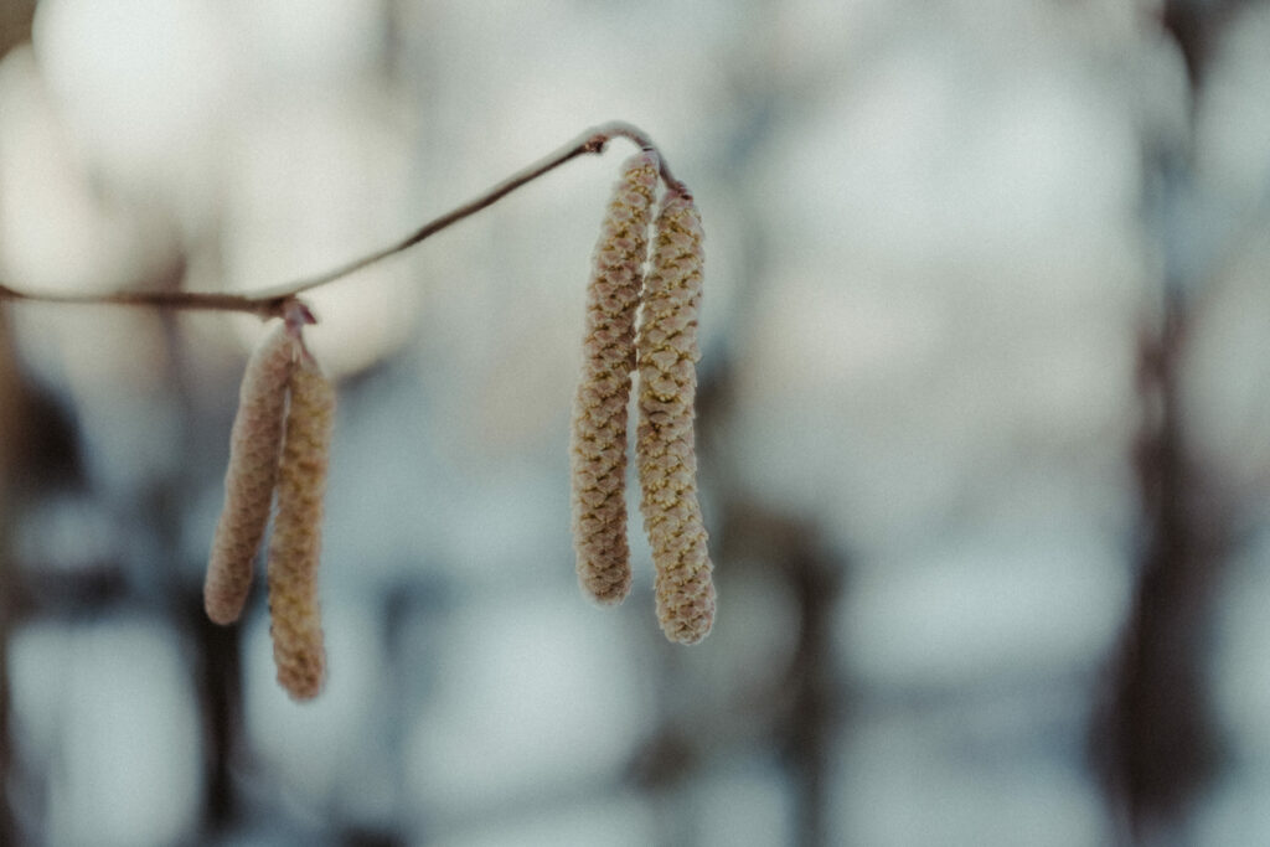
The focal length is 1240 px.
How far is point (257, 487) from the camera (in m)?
0.15
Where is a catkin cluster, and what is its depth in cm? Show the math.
Pixel: (655, 404)
Edges: (640, 156), (667, 636)
Apparent size = sqrt((667 - 640)^2 + (636 - 156)^2) = 481 px
Physical size ≈ 5.3 cm
Distance from the camera = focal length * physical size / apparent size = 1240 * 5.3 / 481 = 13.7 cm
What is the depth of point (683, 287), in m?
0.14
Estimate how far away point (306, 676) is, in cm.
14.0
